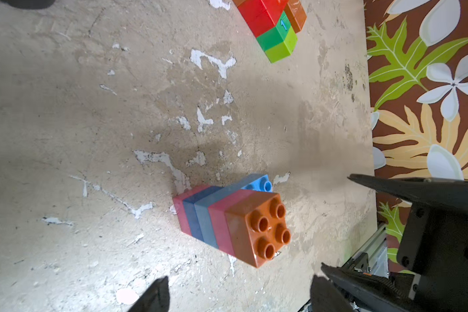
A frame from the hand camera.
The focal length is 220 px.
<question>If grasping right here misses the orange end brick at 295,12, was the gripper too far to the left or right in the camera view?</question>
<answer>left</answer>
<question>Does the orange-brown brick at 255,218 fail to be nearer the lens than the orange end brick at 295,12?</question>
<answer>no</answer>
